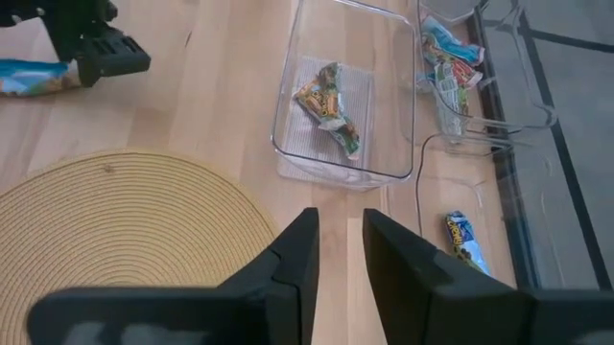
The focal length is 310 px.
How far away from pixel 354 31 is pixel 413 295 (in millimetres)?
552

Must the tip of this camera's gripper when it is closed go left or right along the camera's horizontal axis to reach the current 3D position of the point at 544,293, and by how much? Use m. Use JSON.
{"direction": "right", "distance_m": 0.017}

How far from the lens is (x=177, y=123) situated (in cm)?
41.4

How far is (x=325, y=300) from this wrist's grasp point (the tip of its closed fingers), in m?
0.31

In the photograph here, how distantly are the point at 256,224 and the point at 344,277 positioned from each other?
0.437ft

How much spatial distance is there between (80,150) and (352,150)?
348 millimetres

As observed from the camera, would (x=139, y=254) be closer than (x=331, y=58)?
Yes

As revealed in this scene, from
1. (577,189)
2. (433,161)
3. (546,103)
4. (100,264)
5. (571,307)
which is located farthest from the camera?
(546,103)

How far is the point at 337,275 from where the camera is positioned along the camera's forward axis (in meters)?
0.40

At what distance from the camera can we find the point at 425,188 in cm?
46.0

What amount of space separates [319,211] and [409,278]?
35.3cm

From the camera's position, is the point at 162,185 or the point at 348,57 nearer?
the point at 162,185

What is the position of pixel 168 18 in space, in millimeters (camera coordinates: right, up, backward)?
(-213, 234, -471)

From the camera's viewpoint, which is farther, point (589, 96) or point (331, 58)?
point (589, 96)

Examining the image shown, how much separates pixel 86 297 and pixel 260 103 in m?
0.43

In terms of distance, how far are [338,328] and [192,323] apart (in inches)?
15.29

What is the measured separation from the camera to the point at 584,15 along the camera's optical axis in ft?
7.92

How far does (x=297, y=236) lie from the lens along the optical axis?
8.0 cm

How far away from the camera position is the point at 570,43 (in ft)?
7.35

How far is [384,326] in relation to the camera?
84 mm

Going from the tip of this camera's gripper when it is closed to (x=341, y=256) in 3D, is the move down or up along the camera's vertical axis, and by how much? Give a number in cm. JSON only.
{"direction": "down", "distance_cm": 9.5}

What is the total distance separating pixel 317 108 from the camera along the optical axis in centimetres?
44.5

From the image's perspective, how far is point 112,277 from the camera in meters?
0.34

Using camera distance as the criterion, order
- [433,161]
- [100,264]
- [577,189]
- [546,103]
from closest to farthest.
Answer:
[100,264] → [433,161] → [577,189] → [546,103]

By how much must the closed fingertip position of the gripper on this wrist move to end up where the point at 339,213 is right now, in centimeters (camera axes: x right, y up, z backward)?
(3.3, -4.0, -31.4)

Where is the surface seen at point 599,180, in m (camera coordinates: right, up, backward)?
(1.699, -0.058, -1.779)

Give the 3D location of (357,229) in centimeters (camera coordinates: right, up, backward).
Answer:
(6.9, -8.0, -42.3)
